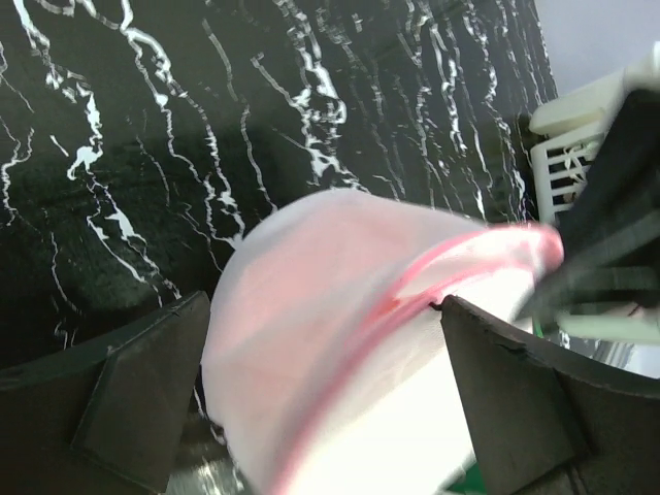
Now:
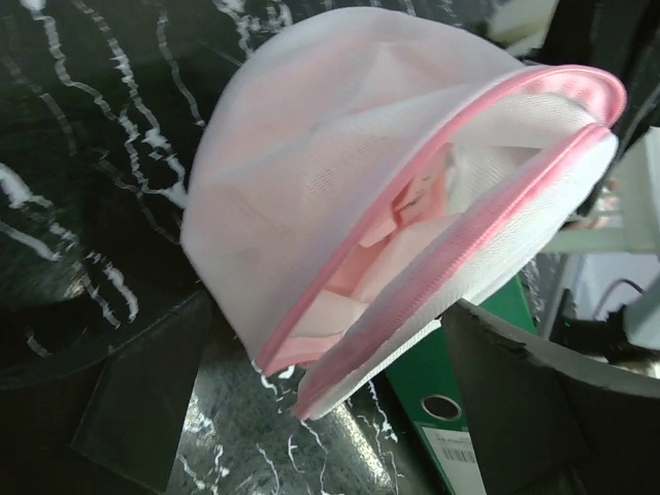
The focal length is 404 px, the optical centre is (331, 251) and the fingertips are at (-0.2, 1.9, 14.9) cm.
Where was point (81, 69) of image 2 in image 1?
[183, 146]
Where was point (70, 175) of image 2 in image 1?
[162, 221]
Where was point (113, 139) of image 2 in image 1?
[197, 197]
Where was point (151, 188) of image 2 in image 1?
[217, 236]
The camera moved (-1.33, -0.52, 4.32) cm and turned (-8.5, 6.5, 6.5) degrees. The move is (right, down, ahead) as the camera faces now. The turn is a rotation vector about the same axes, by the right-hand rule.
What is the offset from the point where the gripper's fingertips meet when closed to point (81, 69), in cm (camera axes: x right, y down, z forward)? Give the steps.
Same point in image 1: (183, 146)
Lens distortion: small, but the shift is too small to rely on once the turn is undone
Depth by eye ≈ 17.8 cm
Right of the camera ≈ -11.2 cm
Down from the camera ≈ -8.1 cm
Offset = (right, down, depth) - fingertips = (-11.2, -8.1, 17.8) - (-0.2, 1.9, 14.9) = (-11.0, -10.0, 2.9) cm
Between the fingers? no
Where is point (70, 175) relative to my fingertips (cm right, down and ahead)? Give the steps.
Same point in image 1: (162, 221)
Lens distortion: small, but the shift is too small to rely on once the turn is undone
Depth by eye ≈ 17.2 cm
Right of the camera ≈ -11.3 cm
Down from the camera ≈ -3.3 cm
Offset = (right, down, depth) - fingertips = (-11.3, -3.3, 17.2) - (-0.2, 1.9, 14.9) = (-11.1, -5.2, 2.3) cm
Between the fingers? no
